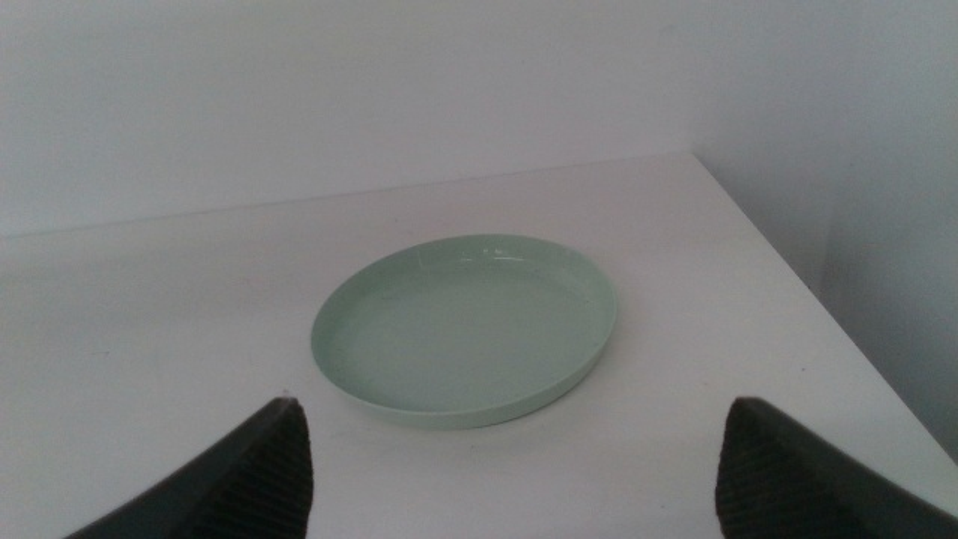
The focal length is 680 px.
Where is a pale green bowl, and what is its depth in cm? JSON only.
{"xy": [467, 325], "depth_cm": 43.1}
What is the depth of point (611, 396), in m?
0.367
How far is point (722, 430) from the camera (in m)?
0.339
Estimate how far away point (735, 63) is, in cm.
59.7
